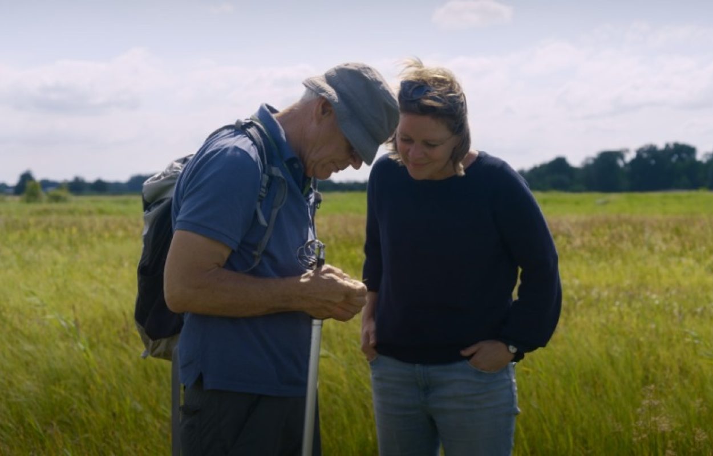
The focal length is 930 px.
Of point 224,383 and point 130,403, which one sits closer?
point 224,383

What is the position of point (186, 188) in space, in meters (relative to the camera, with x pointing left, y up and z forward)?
(0.45, 0.10, 2.45)

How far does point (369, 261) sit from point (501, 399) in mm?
695

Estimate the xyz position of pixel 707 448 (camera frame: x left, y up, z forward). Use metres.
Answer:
(-1.57, -0.99, 4.16)

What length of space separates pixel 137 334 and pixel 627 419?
130 inches

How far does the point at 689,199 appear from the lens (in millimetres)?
50094

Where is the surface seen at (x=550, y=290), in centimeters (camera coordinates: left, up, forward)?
(-62, -20, 296)

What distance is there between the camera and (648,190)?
242ft

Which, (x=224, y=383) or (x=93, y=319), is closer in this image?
(x=224, y=383)

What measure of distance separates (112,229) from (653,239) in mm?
10960

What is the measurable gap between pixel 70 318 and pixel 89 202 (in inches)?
2478

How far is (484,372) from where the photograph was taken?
9.57 feet

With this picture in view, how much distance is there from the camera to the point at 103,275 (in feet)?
31.7

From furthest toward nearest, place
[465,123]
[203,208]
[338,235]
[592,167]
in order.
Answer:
[592,167] → [338,235] → [465,123] → [203,208]

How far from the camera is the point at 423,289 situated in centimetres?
296

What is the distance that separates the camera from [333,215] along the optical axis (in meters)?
27.7

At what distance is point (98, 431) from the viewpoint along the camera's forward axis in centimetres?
486

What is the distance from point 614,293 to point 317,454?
6350 mm

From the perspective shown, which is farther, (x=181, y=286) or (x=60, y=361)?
(x=60, y=361)

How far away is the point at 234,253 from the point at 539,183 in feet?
216

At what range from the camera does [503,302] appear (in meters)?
2.98

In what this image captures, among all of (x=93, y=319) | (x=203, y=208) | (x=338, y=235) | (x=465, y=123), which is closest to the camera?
(x=203, y=208)

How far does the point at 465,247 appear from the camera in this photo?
289 centimetres
